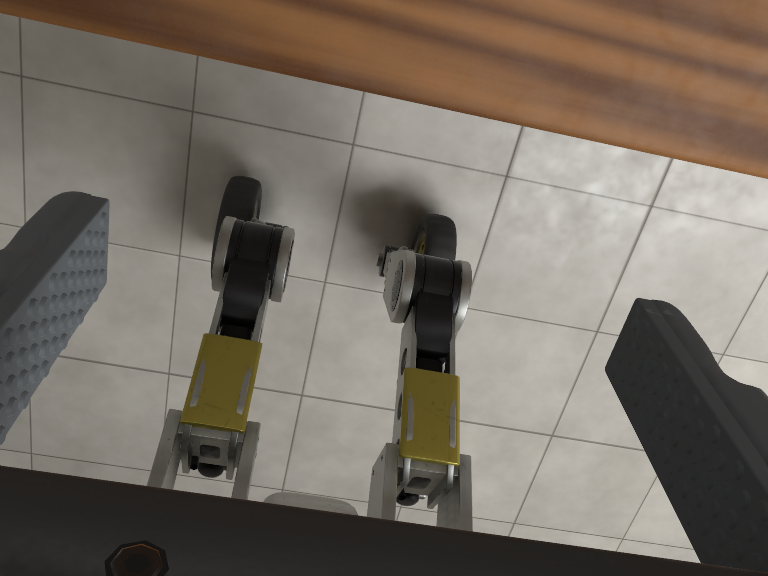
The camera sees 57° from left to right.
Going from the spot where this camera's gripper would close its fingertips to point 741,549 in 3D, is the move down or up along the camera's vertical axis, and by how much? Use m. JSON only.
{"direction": "down", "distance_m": 0.039}

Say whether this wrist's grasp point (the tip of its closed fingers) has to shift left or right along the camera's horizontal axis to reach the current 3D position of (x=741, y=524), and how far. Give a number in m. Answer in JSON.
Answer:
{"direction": "right", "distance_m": 0.056}

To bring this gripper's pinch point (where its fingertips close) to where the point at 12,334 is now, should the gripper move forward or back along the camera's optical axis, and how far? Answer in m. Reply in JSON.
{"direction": "back", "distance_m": 0.051}

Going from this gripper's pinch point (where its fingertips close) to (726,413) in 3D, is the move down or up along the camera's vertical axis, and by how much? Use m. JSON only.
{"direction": "down", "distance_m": 0.021}

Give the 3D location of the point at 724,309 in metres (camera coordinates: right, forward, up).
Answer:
(0.732, 1.532, -0.046)

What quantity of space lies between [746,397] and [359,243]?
1323 millimetres

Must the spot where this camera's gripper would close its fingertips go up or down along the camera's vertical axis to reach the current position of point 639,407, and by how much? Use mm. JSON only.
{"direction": "down", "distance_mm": 24}

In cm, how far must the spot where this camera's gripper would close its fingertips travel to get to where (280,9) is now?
43.1

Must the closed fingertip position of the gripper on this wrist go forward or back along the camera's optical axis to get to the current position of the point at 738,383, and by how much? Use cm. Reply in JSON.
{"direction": "back", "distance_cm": 2.4}

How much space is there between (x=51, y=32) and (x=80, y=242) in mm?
1293

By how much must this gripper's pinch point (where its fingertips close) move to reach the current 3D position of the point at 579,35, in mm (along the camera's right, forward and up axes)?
(149, 385, 191)

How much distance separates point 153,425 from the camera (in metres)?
1.658

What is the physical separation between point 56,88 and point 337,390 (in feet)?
2.737

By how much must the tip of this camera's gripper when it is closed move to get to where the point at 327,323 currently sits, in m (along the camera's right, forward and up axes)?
(-0.119, 1.377, -0.076)

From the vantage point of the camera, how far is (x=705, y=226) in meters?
1.435

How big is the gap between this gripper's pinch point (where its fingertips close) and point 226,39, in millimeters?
440

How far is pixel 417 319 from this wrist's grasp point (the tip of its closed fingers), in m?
0.743

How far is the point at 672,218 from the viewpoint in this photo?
4.674ft

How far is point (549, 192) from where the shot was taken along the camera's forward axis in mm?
1392

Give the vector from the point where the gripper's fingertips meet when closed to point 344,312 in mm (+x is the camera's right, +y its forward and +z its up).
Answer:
(-82, 1365, -52)
